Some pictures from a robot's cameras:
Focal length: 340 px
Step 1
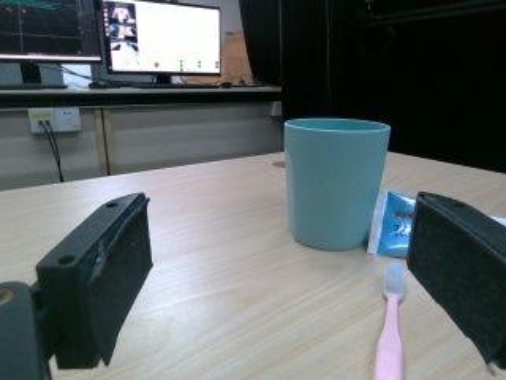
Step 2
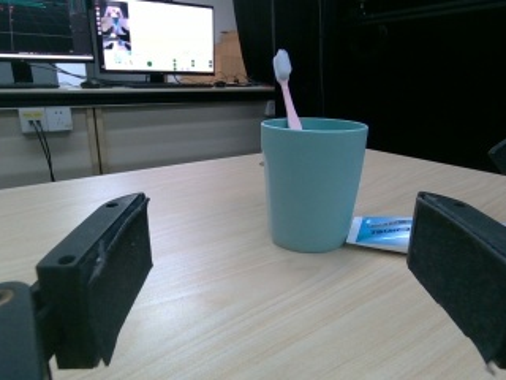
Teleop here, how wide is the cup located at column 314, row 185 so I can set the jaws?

72 millimeters or so.

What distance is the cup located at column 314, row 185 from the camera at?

Maybe 258 millimeters.

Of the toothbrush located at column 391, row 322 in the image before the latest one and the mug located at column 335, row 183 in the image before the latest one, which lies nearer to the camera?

The toothbrush sits closer.

